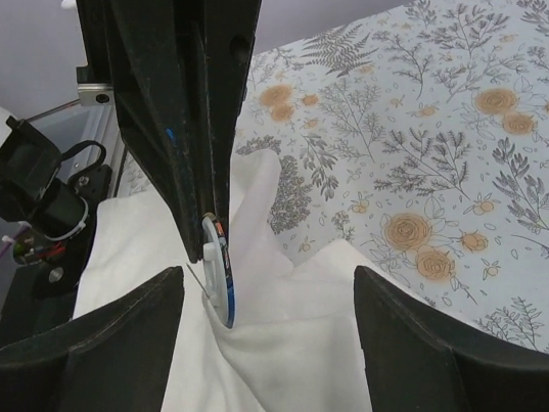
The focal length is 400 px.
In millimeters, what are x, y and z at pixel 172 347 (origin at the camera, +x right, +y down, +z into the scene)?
(-34, 47, 131)

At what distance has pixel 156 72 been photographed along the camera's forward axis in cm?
13.9

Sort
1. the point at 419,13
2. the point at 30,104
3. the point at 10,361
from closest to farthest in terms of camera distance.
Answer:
the point at 10,361
the point at 419,13
the point at 30,104

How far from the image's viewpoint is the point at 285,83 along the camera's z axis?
557 millimetres

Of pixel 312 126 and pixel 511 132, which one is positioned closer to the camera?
pixel 511 132

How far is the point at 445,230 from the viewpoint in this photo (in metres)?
0.349

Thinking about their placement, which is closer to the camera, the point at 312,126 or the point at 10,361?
the point at 10,361

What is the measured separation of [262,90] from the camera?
1.854ft

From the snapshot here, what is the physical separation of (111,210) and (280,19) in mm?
399

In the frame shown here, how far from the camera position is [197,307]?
0.377 meters

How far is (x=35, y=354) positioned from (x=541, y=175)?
400 millimetres

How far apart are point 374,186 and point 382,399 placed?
0.310 metres

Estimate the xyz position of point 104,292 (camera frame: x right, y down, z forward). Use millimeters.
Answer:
(-184, 94, 427)

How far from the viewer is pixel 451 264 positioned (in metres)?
0.329

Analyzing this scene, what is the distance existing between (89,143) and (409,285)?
0.427 metres

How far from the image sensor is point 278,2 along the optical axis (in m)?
0.631

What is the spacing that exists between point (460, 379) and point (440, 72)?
1.566 ft

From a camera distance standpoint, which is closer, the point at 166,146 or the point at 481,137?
the point at 166,146

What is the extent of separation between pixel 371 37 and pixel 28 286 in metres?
0.549

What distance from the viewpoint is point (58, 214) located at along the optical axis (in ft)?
1.536

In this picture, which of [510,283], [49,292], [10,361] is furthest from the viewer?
[49,292]

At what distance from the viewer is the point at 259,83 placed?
0.578m

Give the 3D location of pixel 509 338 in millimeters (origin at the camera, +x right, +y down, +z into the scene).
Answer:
(168, 95, 282)
